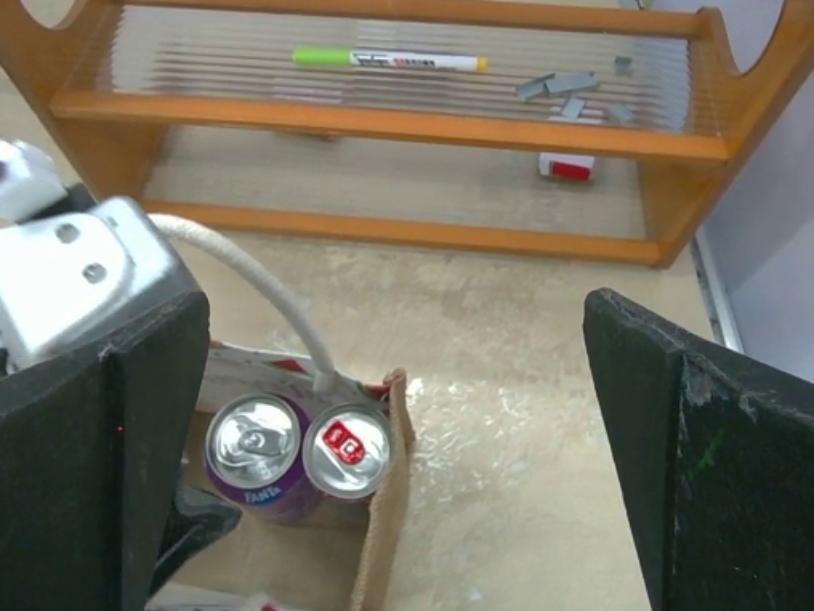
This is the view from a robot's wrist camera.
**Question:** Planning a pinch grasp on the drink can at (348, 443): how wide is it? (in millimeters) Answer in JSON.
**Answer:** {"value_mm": 47}

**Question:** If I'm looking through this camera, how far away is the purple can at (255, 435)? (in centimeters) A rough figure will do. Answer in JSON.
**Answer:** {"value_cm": 36}

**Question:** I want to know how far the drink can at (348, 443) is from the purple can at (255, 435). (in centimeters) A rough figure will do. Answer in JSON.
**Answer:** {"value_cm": 6}

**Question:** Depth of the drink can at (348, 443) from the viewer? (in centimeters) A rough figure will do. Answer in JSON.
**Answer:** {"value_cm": 34}

